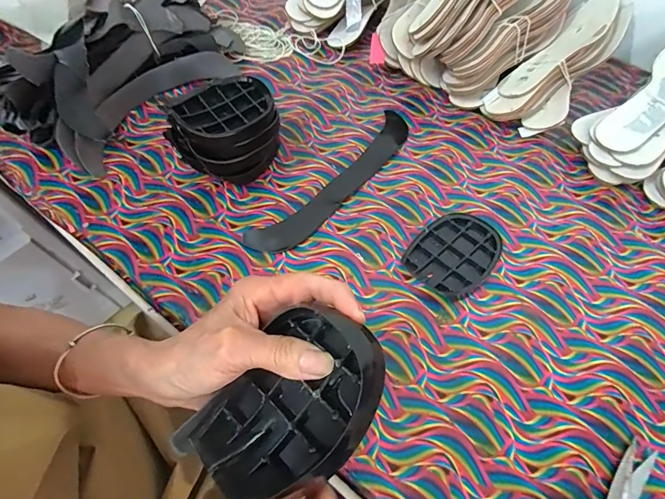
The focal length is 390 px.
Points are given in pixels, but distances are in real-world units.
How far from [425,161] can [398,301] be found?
0.215 metres

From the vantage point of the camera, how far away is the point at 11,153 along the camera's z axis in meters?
0.528

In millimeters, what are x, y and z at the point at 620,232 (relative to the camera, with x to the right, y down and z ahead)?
(362, -21, 474)

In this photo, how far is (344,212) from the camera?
484 mm

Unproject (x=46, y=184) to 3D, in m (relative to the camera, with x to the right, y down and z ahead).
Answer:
(-0.362, -0.082, 0.502)

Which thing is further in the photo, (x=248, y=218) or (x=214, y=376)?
(x=248, y=218)

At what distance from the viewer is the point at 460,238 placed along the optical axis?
0.452m

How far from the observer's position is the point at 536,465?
0.346 metres

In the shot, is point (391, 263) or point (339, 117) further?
point (339, 117)

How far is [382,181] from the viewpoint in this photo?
509mm

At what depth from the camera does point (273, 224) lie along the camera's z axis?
0.470 meters

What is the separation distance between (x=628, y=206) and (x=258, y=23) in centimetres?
64.6

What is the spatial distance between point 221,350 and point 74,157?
0.431 m

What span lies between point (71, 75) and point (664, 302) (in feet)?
2.498

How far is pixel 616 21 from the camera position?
556mm

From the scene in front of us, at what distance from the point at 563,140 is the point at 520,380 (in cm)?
37.0

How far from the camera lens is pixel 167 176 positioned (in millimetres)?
511

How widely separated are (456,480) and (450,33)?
21.15 inches

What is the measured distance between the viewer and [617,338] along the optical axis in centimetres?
40.5

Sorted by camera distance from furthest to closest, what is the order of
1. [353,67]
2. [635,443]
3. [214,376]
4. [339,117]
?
[353,67], [339,117], [635,443], [214,376]

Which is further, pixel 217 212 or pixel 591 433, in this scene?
pixel 217 212

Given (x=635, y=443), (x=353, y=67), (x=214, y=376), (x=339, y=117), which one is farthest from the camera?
(x=353, y=67)

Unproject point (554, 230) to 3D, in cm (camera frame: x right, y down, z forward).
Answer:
(27.7, -2.3, 47.3)
